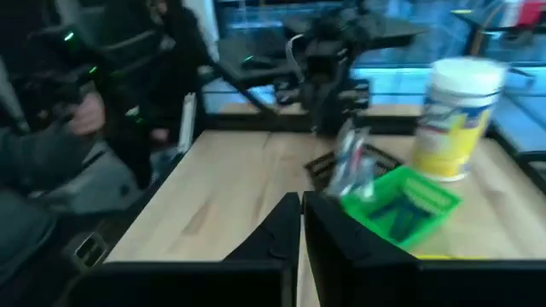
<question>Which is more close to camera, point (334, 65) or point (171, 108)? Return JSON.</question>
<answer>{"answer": "point (334, 65)"}</answer>
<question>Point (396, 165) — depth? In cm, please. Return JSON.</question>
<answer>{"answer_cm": 53.9}</answer>
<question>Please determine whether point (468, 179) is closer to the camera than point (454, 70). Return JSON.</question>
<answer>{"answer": false}</answer>
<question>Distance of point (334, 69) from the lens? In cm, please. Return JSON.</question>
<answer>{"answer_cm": 48.5}</answer>
